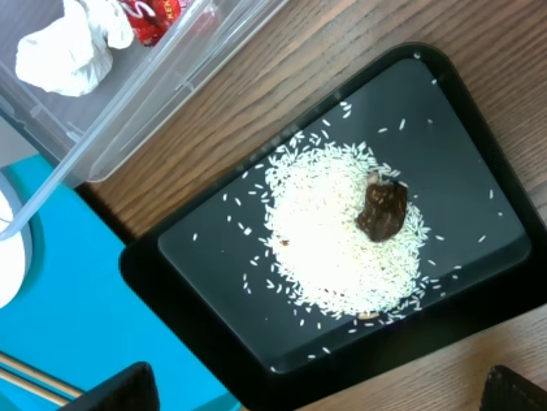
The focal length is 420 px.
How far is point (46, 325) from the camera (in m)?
0.412
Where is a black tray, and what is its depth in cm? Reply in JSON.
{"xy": [235, 325], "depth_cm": 37.2}
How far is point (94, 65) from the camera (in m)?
0.258
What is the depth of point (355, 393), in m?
0.390
